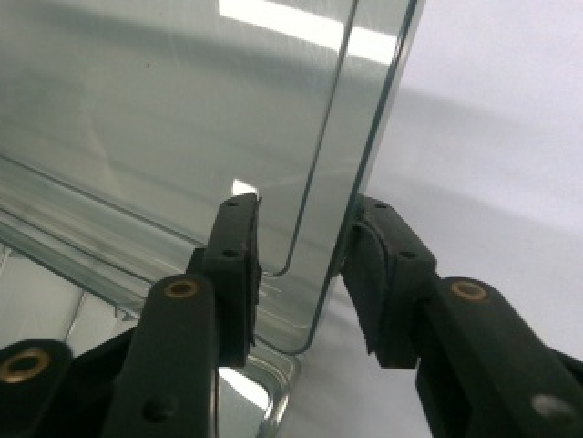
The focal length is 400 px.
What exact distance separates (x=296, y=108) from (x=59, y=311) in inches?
4.83

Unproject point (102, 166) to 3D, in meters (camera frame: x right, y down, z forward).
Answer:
(-0.082, -0.022, 0.167)

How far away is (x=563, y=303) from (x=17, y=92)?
240 millimetres

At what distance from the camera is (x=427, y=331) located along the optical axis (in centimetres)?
7.2

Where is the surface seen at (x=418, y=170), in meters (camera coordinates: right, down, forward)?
(0.043, -0.016, 0.137)

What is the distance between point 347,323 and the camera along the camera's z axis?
0.134 m

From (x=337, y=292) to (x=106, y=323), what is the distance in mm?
97

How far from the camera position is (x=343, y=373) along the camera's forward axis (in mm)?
133

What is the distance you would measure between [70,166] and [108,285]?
0.099m

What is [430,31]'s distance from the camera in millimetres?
143

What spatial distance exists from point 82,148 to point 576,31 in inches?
7.52

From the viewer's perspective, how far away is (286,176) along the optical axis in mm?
137

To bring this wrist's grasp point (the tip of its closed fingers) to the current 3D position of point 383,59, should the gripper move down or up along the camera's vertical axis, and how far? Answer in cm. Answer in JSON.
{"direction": "up", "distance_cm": 6.1}

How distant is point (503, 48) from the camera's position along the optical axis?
137 mm

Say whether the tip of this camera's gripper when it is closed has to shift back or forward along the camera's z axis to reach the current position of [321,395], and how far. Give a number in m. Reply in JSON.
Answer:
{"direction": "forward", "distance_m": 0.021}

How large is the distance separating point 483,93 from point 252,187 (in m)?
0.085

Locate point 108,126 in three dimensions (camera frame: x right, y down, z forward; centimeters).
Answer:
(-8.0, -4.0, 16.8)

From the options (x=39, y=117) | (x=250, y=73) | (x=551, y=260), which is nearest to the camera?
(x=551, y=260)

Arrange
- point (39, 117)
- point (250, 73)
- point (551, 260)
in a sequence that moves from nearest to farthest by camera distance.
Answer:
point (551, 260), point (250, 73), point (39, 117)

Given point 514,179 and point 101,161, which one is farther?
point 101,161

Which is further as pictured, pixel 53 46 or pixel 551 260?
pixel 53 46

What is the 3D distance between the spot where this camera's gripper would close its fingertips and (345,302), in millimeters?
30

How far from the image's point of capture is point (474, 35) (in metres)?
0.140

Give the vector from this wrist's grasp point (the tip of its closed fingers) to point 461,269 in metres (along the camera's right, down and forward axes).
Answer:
(0.052, 0.010, 0.017)

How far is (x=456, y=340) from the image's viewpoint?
0.062 meters

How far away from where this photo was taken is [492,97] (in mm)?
135
